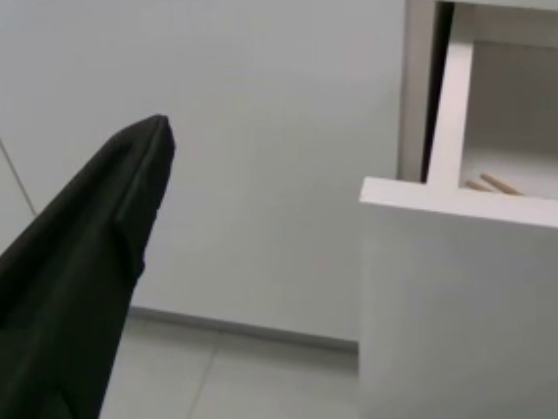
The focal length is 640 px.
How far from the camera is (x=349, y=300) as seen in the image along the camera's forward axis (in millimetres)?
648

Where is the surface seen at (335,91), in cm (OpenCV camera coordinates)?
(4.4, -9.0, 48.1)

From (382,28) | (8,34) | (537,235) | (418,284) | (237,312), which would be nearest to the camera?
(537,235)

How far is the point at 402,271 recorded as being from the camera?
32.5 centimetres

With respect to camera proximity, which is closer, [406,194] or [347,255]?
[406,194]

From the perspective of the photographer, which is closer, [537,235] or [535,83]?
[537,235]

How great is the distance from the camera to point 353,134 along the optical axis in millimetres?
505

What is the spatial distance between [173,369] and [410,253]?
0.533 metres

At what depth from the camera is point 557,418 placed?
39.0 cm

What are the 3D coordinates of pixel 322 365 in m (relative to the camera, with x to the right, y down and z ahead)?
(0.053, 0.182, 0.764)

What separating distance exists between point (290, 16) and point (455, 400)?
0.920ft

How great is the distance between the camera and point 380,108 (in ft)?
1.577

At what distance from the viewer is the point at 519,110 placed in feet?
1.897

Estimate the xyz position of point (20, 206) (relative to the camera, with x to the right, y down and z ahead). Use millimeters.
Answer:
(-253, -4, 686)

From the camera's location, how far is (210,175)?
58.0 centimetres

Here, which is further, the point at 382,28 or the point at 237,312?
the point at 237,312

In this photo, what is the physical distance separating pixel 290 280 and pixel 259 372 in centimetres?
16.8

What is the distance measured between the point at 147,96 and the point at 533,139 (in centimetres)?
33.4

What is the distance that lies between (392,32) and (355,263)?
24.7 cm

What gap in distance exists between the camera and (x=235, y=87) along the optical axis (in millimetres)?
506

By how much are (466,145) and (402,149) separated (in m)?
0.078

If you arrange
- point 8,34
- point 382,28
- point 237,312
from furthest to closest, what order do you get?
point 237,312 → point 8,34 → point 382,28

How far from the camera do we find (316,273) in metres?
0.634
